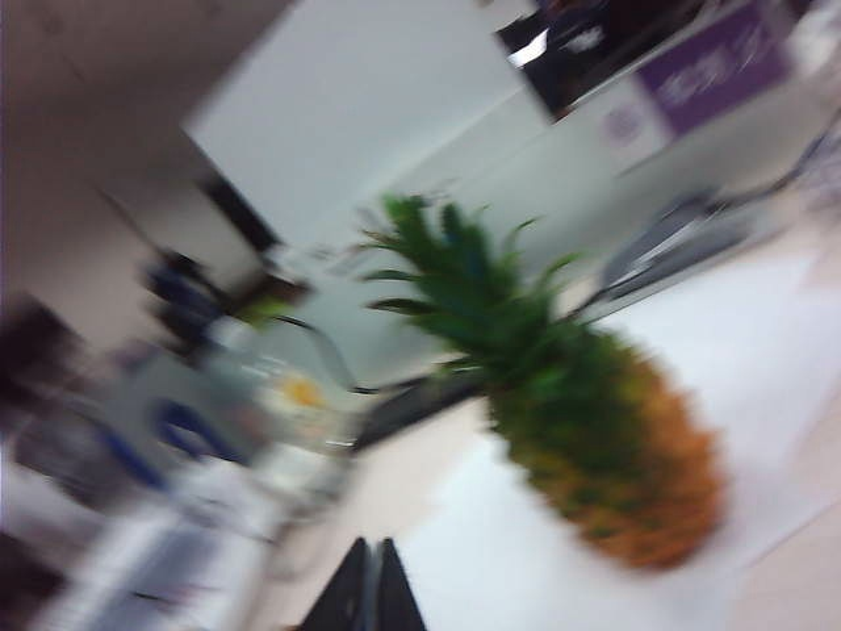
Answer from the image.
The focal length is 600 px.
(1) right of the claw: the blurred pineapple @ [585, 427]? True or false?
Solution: true
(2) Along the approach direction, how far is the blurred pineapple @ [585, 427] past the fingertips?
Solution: 14.2cm
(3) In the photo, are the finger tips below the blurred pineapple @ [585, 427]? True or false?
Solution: true
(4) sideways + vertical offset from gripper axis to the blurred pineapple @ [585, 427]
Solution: 7.7cm right, 10.3cm down
